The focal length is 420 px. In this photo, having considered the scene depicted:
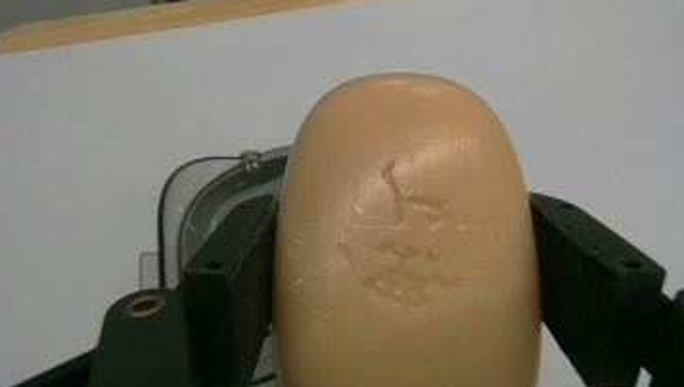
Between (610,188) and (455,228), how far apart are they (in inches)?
8.78

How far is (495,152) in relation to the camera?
85 millimetres

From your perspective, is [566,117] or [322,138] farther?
[566,117]

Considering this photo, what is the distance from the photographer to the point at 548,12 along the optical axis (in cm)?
36.1

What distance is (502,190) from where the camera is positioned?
0.270ft

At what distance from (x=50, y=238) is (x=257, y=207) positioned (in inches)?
7.48

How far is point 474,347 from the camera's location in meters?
0.071

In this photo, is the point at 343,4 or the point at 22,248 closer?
the point at 22,248

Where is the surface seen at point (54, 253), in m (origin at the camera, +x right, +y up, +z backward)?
(-0.148, -0.031, -0.218)

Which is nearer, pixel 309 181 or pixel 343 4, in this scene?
pixel 309 181

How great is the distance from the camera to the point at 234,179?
7.75 inches

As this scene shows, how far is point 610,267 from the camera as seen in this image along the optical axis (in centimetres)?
6.6

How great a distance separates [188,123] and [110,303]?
0.122 metres

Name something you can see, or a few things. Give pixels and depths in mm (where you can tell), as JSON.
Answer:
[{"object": "clear dish", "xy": [202, 204]}, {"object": "tan soap bar", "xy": [407, 257], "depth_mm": 75}]

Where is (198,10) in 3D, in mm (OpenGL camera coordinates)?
(-127, 163, -375)

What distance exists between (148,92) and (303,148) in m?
0.243

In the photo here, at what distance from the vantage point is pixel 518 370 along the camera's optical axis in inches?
2.91

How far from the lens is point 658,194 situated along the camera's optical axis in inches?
9.69
